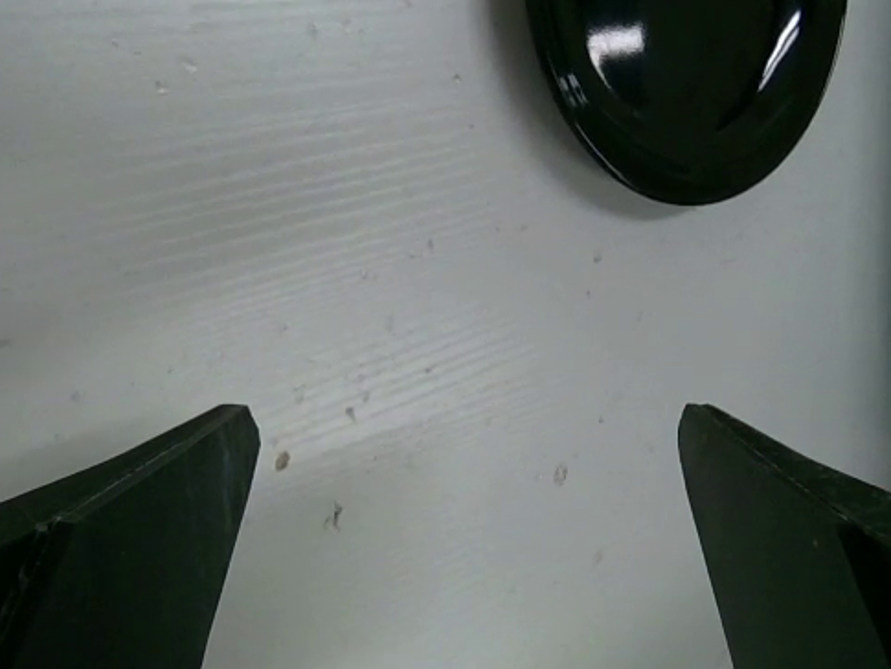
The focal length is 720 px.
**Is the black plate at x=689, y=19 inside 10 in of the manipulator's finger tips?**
yep

